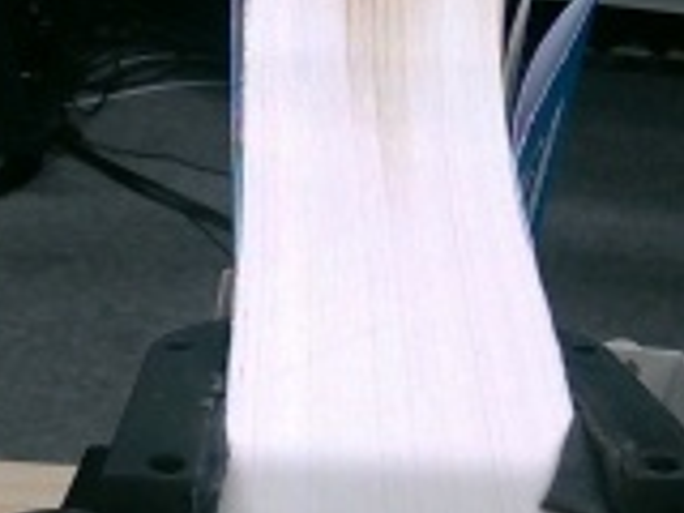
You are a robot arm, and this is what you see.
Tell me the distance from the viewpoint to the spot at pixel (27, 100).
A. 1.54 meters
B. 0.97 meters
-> A. 1.54 meters
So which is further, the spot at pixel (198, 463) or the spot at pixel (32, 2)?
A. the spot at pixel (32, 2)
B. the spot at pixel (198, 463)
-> A. the spot at pixel (32, 2)
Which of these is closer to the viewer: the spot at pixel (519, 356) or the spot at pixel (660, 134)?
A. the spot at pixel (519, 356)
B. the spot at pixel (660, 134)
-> A. the spot at pixel (519, 356)
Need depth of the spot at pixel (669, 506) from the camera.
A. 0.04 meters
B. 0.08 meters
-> B. 0.08 meters
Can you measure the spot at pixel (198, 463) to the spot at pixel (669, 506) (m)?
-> 0.04 meters
